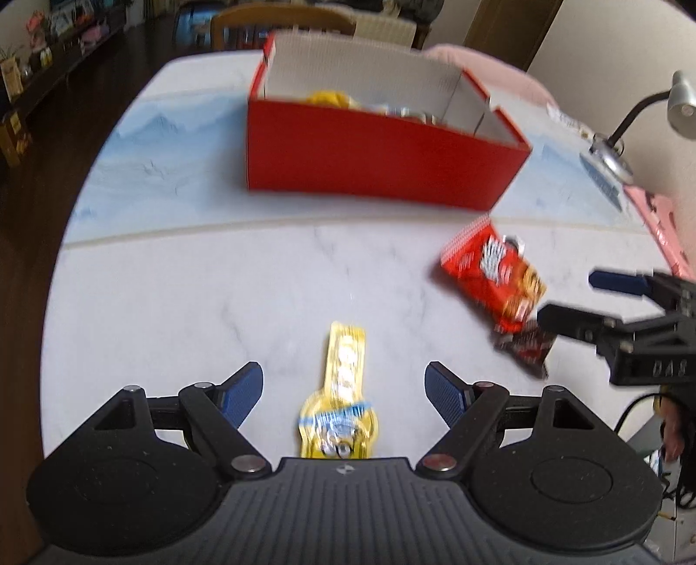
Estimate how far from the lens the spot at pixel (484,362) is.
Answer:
25.8 cm
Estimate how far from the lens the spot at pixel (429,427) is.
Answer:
22.1 cm
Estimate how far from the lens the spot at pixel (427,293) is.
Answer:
28.2 cm
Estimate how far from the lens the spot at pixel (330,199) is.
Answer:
31.6 cm
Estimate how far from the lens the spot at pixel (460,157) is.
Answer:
27.6 cm
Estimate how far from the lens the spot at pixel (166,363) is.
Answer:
20.6 cm
